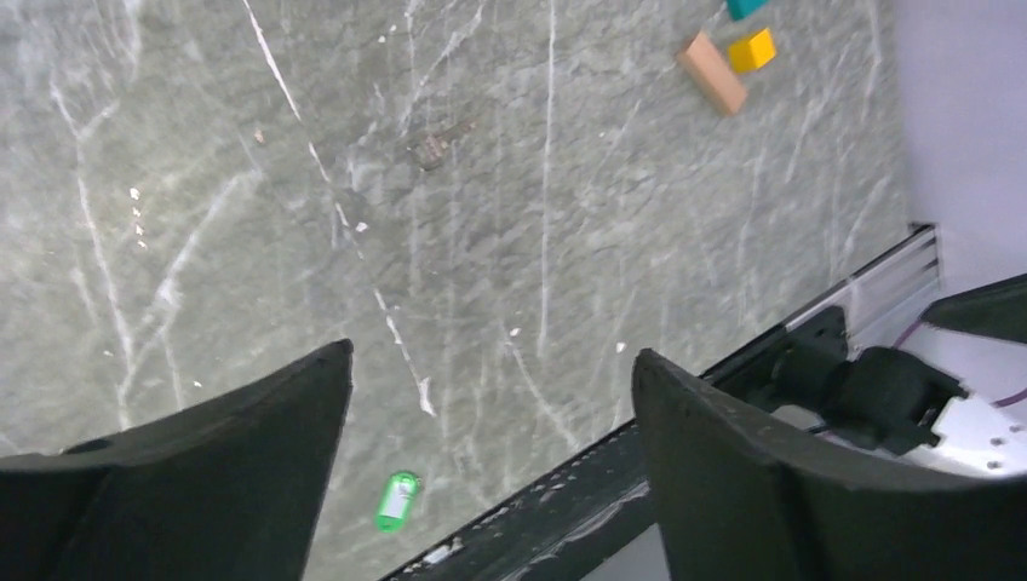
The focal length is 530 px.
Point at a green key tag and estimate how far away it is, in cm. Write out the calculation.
Location: (405, 483)
Edges: (384, 531), (409, 472)
Span in pixels = √((409 - 384)² + (531 - 472)²) = 64 px
True span ≈ 5.1 cm
Depth = focal length × true span / span in pixels = 530 × 5.1 / 64 = 42.2 cm
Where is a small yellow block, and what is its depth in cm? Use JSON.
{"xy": [750, 53], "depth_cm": 44.1}
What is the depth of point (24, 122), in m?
0.270
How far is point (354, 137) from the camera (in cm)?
33.9
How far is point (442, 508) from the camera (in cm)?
41.8
